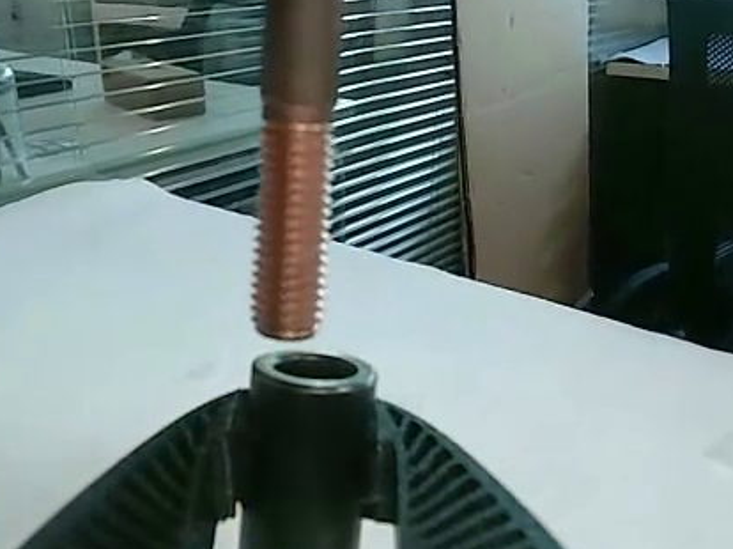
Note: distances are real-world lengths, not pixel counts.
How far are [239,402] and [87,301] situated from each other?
1.574 feet

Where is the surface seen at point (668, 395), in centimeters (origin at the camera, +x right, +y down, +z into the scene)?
(17.4, 7.0, 46.9)

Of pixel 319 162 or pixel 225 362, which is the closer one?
pixel 319 162

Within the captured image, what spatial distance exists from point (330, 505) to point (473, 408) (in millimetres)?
331

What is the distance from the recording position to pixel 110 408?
0.451 m

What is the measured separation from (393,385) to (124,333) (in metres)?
0.194

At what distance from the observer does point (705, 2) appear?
0.671 meters

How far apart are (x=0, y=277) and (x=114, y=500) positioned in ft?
1.902

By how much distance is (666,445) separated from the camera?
0.423m

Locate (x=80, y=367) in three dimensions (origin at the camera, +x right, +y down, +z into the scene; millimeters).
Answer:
(-178, 58, 490)

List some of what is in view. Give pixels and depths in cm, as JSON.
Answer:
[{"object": "black sleeve", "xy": [303, 486], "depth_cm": 12.4}]

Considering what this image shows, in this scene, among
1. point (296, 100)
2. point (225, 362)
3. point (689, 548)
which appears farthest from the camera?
point (225, 362)

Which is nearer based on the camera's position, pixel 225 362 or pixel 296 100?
pixel 296 100

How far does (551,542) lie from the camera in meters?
0.096

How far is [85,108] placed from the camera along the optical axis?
967mm

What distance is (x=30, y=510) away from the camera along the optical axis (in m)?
0.369

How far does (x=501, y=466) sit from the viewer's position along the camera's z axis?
40.4 centimetres

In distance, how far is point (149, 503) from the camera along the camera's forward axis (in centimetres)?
10.2
